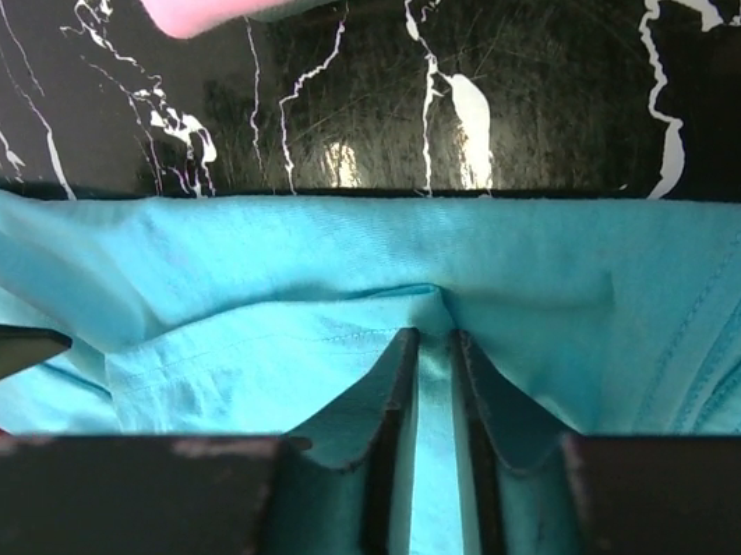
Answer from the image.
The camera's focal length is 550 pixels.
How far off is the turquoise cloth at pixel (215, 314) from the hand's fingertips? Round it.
About 9 centimeters.

